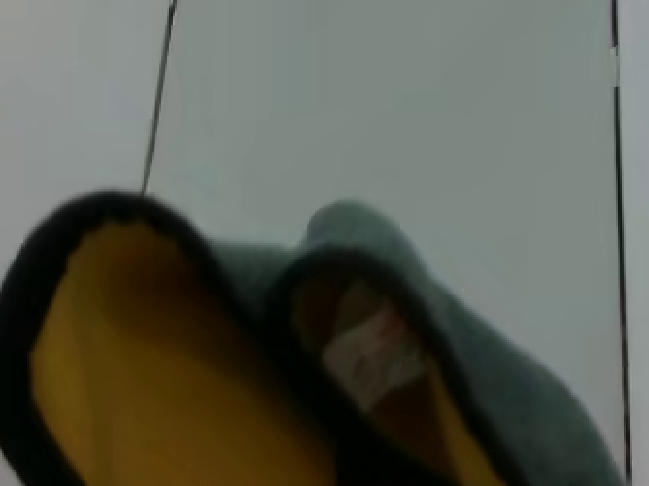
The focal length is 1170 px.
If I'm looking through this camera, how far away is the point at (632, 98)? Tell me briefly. About 1.041 m.
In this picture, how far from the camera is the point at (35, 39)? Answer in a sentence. The camera is 0.942 m from the point at (35, 39).
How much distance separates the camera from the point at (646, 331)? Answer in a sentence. It's roughly 0.963 m from the lens.
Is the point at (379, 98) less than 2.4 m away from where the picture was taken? yes
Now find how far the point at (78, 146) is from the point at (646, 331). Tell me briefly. 0.480 m
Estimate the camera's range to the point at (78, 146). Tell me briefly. Roughly 0.921 m.
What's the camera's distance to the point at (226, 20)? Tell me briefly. Roughly 0.987 m from the viewpoint.
